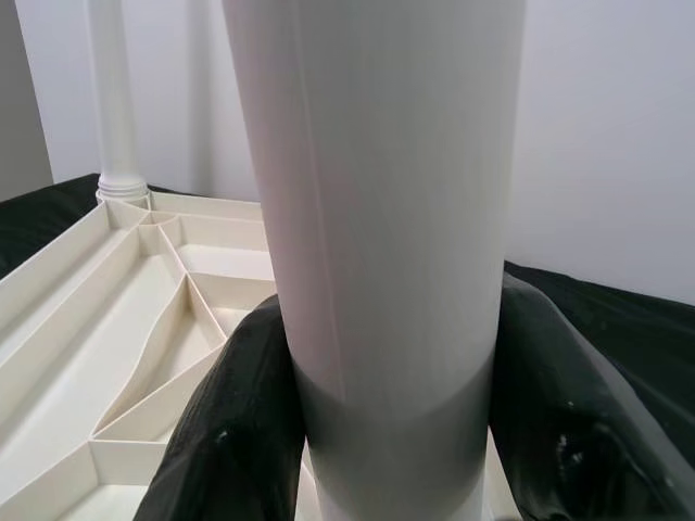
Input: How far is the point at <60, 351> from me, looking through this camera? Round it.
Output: 32 centimeters
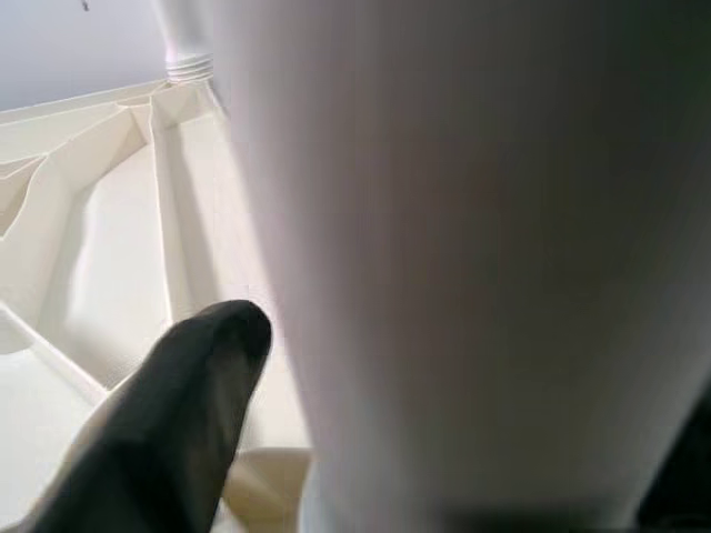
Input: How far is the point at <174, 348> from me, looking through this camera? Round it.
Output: 7 centimeters
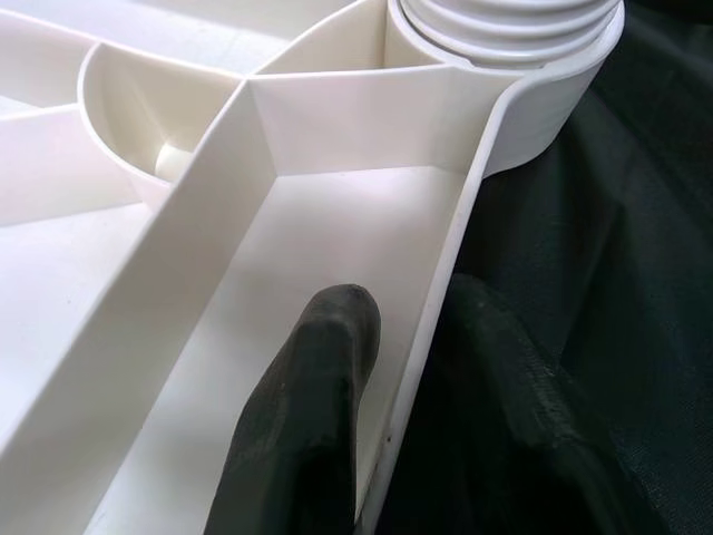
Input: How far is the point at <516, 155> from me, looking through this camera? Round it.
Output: 14 centimeters
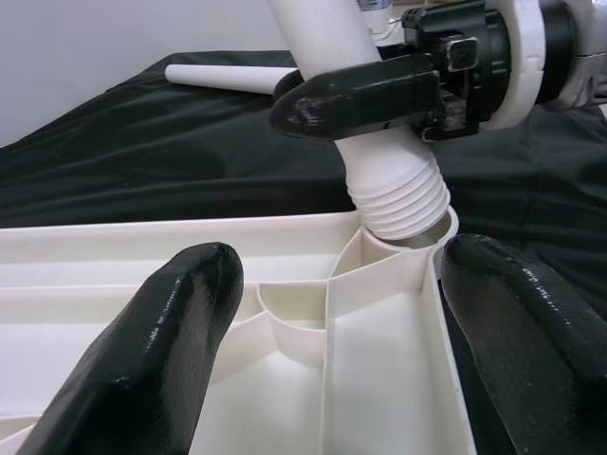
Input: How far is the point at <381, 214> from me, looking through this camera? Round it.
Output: 19 centimeters
